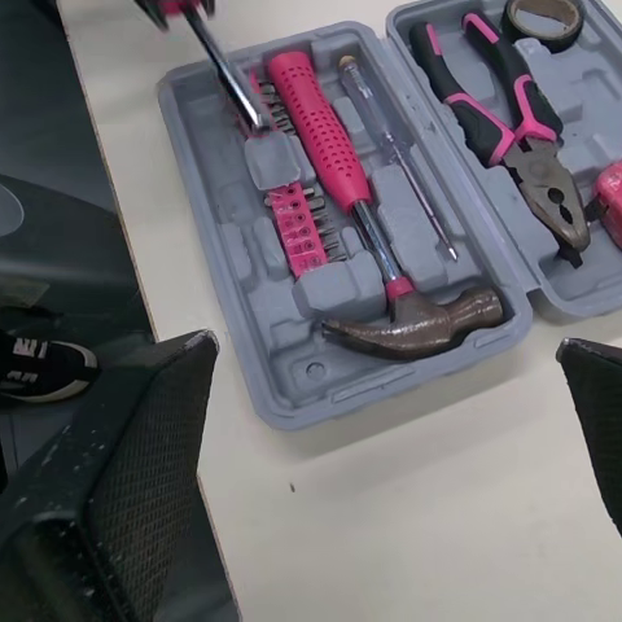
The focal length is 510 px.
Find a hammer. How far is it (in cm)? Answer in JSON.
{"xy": [423, 329], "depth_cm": 21.0}
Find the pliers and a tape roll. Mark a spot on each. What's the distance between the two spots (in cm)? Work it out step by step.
Pliers: pixel (526, 149), depth ≈ 25.2 cm
Tape roll: pixel (552, 22), depth ≈ 28.9 cm
Difference in the image plane ≈ 9.0 cm
Depth difference = 28.9 - 25.2 = 3.7 cm
Distance = sqrt(difference in the image plane^2 + depth difference^2) = sqrt(9.0^2 + 3.7^2) = 9.7 cm
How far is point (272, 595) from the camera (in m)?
0.189
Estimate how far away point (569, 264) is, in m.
0.235
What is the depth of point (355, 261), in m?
0.225
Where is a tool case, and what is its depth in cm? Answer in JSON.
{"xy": [621, 96], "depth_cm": 26.8}
